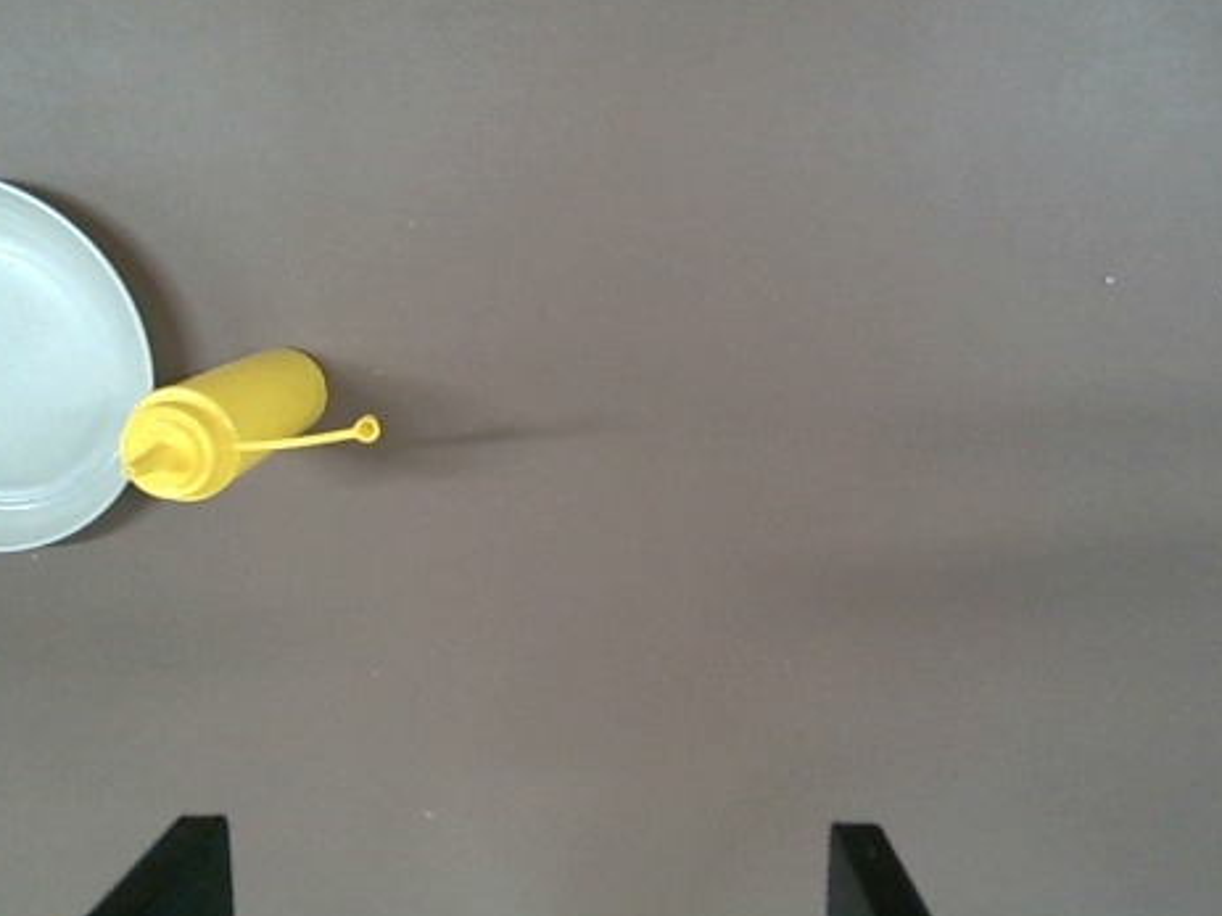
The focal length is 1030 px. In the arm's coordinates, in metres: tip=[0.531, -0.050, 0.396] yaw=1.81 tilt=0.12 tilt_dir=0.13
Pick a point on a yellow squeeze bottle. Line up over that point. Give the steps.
Yellow squeeze bottle: at (209, 428)
Where the gripper would land: (586, 415)
Error right in the picture ≈ -0.146 m
Error up in the picture ≈ 0.022 m
Picture right, in the arm's axes = (cos(yaw), sin(yaw)) = (cos(1.81), sin(1.81)) = (-0.237, 0.972)
Picture up, in the arm's axes = (-sin(yaw), cos(yaw)) = (-0.972, -0.237)
Move = error right × picture right + error up × picture up = -0.146 × (-0.237, 0.972) + 0.022 × (-0.972, -0.237) = (0.013, -0.147) m
New position = tip + move = (0.531, -0.050) + (0.013, -0.147) = (0.544, -0.197) m
Length of the move = √(0.013² + (-0.147)²) = 0.148 m
Lined up before the move (within 0.02 m)? 0.148 ≥ 0.02, so no
